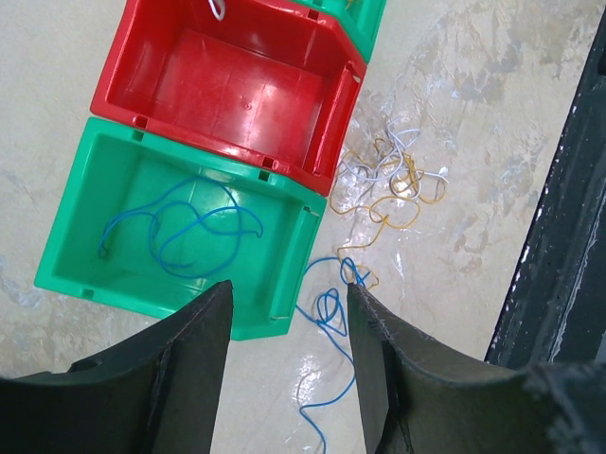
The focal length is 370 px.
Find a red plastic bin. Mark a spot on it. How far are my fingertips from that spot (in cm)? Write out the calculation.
Where the fingertips would meet: at (288, 291), depth: about 14.8 cm
Red plastic bin: at (256, 87), depth: about 33.4 cm
Forward = object depth - fingertip depth = 33.4 - 14.8 = 18.6 cm
Right of the fingertips: about -4.0 cm
Down from the fingertips: about -15.4 cm
Straight-line distance = sqrt(forward^2 + right^2 + down^2) = sqrt(18.6^2 + (-4.0)^2 + (-15.4)^2) = 24.5 cm
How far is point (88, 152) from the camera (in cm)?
24.5
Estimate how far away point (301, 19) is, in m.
0.26
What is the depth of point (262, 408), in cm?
34.1
